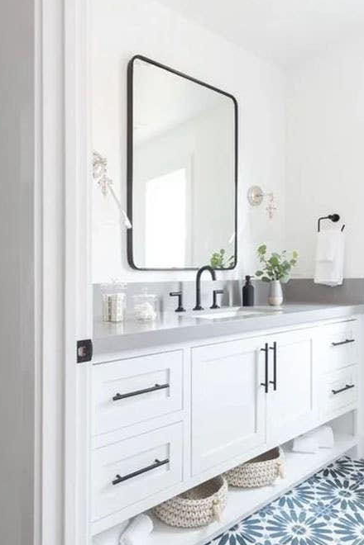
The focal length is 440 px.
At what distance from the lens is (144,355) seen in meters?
1.45

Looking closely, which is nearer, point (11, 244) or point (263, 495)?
point (11, 244)

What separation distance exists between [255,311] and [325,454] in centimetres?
89

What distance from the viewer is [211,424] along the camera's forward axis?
1678mm

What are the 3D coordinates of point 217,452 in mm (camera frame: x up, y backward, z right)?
(-711, -1706, 142)

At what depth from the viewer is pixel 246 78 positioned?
2774mm

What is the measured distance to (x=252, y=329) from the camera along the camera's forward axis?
183 centimetres

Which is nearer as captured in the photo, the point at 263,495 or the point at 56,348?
the point at 56,348

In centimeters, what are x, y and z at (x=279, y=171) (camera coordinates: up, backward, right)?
(68, -297, 65)

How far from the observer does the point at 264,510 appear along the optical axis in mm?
2015

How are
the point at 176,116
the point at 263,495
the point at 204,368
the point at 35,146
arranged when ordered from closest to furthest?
the point at 35,146
the point at 204,368
the point at 263,495
the point at 176,116

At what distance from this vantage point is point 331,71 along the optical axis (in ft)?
9.13

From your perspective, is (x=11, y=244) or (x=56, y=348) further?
(x=11, y=244)

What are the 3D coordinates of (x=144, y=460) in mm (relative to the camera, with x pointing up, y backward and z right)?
(-632, -1449, -126)

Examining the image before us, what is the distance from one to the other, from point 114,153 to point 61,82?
3.51ft

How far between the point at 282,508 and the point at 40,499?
55.8 inches

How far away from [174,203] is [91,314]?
132 centimetres

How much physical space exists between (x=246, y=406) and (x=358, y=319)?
44.1 inches

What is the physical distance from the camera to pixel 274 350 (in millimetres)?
1968

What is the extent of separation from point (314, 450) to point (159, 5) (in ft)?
8.24

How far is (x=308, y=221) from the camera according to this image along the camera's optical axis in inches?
113

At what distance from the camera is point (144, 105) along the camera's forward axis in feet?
7.26

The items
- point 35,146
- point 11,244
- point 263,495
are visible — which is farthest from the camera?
point 263,495
